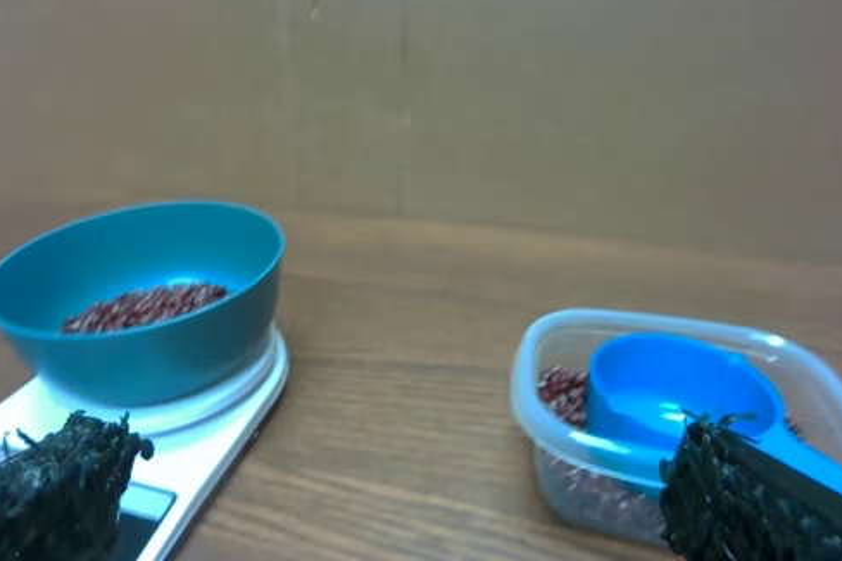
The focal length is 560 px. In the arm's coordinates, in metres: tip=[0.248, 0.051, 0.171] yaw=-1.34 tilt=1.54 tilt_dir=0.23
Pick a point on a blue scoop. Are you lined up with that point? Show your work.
Blue scoop: pixel (665, 377)
Where the gripper would land if it went straight down: below the picture
Error right in the picture ≈ 0.145 m
Error up in the picture ≈ 0.180 m
Picture right, in the arm's axes = (cos(yaw), sin(yaw)) = (cos(-1.34), sin(-1.34)) = (0.229, -0.973)
Picture up, in the arm's axes = (-sin(yaw), cos(yaw)) = (0.973, 0.229)
Move = error right · picture right + error up · picture up = 0.145 · (0.229, -0.973) + 0.180 · (0.973, 0.229) = (0.208, -0.100) m
Target = tip + move = (0.248, 0.051) + (0.208, -0.100) = (0.456, -0.049) m
Length of the move = √(0.208² + (-0.100)²) = 0.231 m
Lined up (within 0.02 m)? 0.231 ≥ 0.02, so no
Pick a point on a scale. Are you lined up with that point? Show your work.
Scale: pixel (201, 428)
Where the gripper would land if it went straight down: below the picture
Error right in the picture ≈ -0.115 m
Error up in the picture ≈ 0.166 m
Picture right, in the arm's axes = (cos(yaw), sin(yaw)) = (cos(-1.34), sin(-1.34)) = (0.229, -0.973)
Picture up, in the arm's axes = (-sin(yaw), cos(yaw)) = (0.973, 0.229)
Move = error right · picture right + error up · picture up = -0.115 · (0.229, -0.973) + 0.166 · (0.973, 0.229) = (0.135, 0.150) m
Target = tip + move = (0.248, 0.051) + (0.135, 0.150) = (0.383, 0.201) m
Length of the move = √(0.135² + 0.150²) = 0.202 m
Lined up (within 0.02 m)? 0.202 ≥ 0.02, so no
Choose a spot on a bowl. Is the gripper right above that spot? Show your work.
Bowl: pixel (140, 247)
Where the gripper would land if it went straight down: below the picture
Error right in the picture ≈ -0.195 m
Error up in the picture ≈ 0.292 m
Picture right, in the arm's axes = (cos(yaw), sin(yaw)) = (cos(-1.34), sin(-1.34)) = (0.229, -0.973)
Picture up, in the arm's axes = (-sin(yaw), cos(yaw)) = (0.973, 0.229)
Move = error right · picture right + error up · picture up = -0.195 · (0.229, -0.973) + 0.292 · (0.973, 0.229) = (0.239, 0.257) m
Target = tip + move = (0.248, 0.051) + (0.239, 0.257) = (0.487, 0.308) m
Length of the move = √(0.239² + 0.257²) = 0.351 m
Lined up (within 0.02 m)? 0.351 ≥ 0.02, so no
